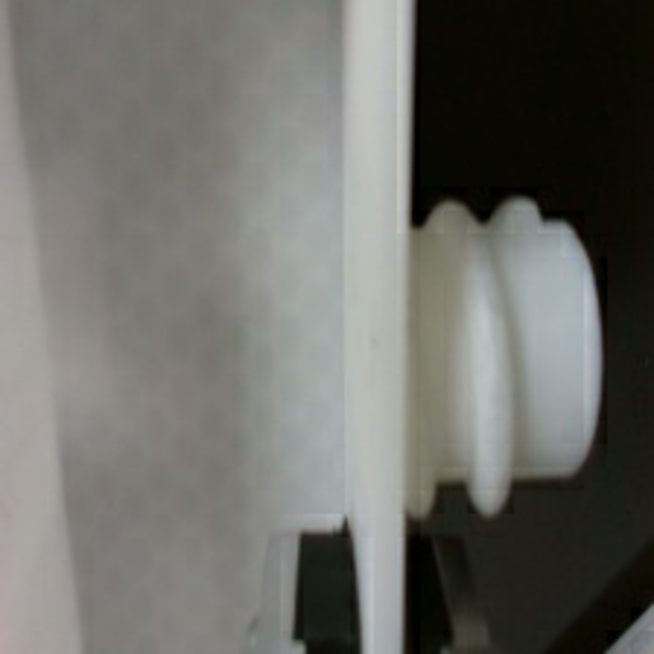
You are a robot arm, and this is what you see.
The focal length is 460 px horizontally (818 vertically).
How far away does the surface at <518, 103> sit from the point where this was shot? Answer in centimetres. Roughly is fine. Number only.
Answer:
9
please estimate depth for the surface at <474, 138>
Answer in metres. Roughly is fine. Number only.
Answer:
0.09
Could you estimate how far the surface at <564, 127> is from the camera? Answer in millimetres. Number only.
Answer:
90
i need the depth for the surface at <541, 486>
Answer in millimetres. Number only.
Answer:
103
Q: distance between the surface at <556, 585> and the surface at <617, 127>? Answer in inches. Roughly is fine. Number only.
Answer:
2
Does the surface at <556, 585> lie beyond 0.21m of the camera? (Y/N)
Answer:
N
